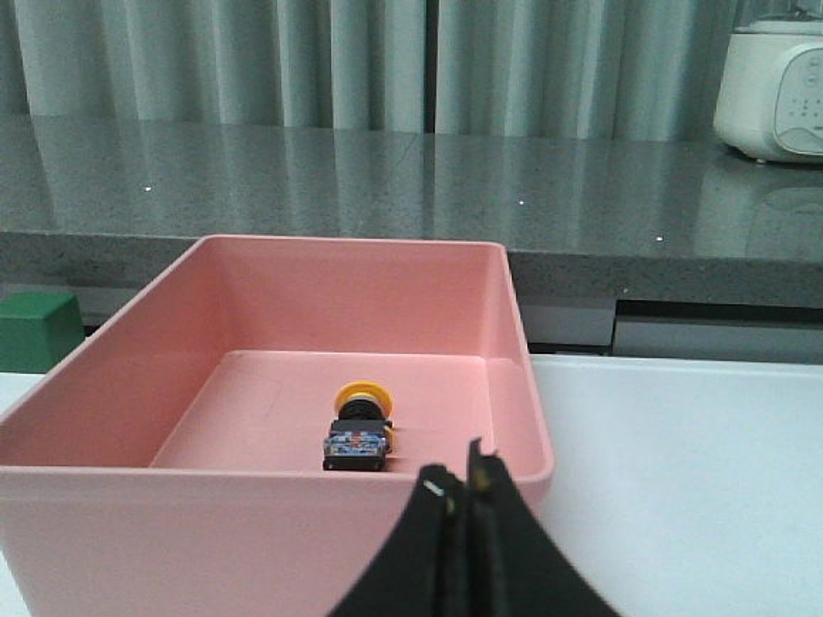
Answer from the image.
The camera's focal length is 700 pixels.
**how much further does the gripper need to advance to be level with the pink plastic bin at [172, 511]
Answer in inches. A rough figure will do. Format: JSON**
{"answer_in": 5}

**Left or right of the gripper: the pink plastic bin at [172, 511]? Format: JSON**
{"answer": "left"}

